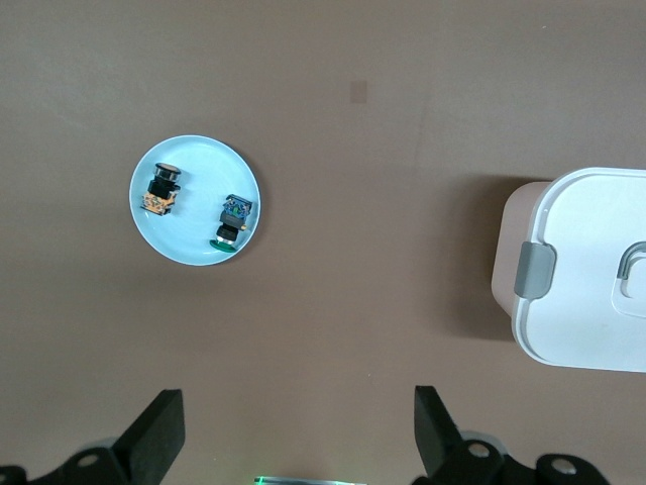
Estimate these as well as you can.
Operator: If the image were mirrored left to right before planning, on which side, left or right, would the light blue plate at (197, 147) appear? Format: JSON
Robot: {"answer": "right"}
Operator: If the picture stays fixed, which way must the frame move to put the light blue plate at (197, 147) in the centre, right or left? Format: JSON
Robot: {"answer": "left"}
